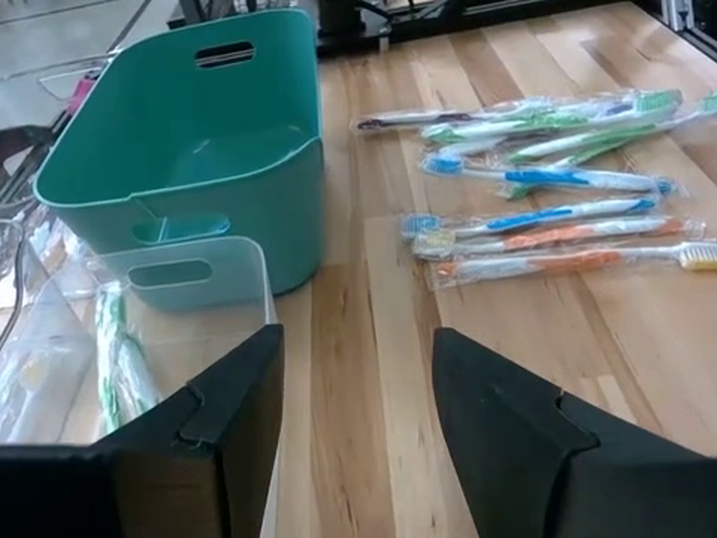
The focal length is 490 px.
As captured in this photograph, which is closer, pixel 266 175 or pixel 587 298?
pixel 266 175

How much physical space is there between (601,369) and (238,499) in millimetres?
285

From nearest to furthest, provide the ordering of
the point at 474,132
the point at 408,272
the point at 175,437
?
the point at 175,437, the point at 408,272, the point at 474,132

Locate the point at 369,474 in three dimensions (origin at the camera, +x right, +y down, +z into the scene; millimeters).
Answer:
(6, 115, 271)

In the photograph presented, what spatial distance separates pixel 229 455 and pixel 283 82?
0.49 m

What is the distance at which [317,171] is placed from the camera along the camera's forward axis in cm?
31.0

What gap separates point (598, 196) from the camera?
1.307 ft

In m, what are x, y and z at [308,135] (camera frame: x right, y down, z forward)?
(-0.054, -0.141, 0.508)

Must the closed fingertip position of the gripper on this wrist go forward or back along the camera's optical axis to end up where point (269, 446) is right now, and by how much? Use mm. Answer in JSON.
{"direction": "back", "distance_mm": 23}

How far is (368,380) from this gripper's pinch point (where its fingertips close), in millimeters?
206

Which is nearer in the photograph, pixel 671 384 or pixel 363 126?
pixel 671 384

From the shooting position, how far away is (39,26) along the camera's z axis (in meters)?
3.89

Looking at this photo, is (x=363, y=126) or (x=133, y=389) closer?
(x=133, y=389)

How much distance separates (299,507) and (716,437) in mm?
224

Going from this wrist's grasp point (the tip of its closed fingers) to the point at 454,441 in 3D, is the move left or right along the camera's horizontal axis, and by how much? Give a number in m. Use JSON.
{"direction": "right", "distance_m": 0.018}

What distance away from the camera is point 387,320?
34.0 centimetres

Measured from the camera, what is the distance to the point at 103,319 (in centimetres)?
29.1

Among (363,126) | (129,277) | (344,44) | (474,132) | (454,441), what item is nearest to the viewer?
(454,441)

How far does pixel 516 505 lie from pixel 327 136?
0.48 m

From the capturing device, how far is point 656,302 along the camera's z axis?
0.33 metres

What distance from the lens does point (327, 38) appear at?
2.123ft

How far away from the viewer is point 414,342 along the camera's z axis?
0.33 metres

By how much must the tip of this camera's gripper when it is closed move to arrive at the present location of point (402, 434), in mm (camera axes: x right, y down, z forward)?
(25, 77, 175)

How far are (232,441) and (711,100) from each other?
517mm

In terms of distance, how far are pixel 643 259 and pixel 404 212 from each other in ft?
0.58

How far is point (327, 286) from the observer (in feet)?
1.21

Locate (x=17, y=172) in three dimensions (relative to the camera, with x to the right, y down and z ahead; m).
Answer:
(-0.395, -0.112, 0.523)
